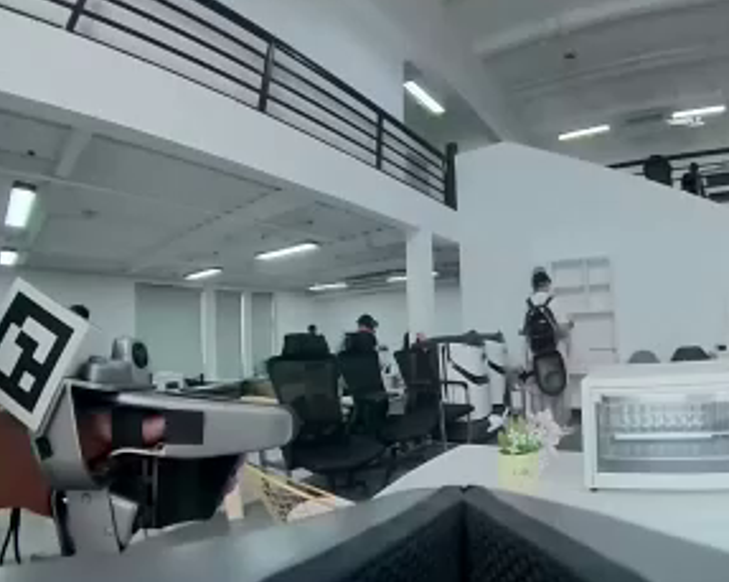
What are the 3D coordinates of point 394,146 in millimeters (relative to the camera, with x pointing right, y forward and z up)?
(346, 4842, 1878)

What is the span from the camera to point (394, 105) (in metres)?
4.748

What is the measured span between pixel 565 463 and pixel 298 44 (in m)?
4.122

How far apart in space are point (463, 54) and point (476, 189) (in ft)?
9.132

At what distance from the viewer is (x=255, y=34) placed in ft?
9.586

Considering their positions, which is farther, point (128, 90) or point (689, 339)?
point (689, 339)

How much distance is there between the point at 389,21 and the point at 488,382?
15.484ft

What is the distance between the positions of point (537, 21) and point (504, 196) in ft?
11.149

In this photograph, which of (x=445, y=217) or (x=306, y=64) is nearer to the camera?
(x=306, y=64)

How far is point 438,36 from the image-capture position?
17.333 ft

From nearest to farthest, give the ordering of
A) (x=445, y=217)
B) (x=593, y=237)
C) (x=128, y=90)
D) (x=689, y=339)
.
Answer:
1. (x=128, y=90)
2. (x=689, y=339)
3. (x=593, y=237)
4. (x=445, y=217)

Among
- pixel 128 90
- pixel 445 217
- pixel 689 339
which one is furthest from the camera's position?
pixel 445 217

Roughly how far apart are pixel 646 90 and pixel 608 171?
4276 mm

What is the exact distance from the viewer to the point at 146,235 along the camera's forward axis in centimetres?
506.1

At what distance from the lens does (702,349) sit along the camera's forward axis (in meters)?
2.952

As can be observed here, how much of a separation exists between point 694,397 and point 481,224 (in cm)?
452.7

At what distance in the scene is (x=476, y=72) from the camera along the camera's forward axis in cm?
616.6

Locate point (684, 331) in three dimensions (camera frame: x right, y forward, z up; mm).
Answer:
(3338, 3130, -418)

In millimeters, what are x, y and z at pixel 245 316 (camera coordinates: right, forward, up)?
(-2506, 8154, -516)

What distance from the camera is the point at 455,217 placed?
5139 mm

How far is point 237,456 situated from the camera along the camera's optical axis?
9.26 inches

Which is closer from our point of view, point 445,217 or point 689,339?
point 689,339

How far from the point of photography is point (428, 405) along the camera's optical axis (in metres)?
3.121
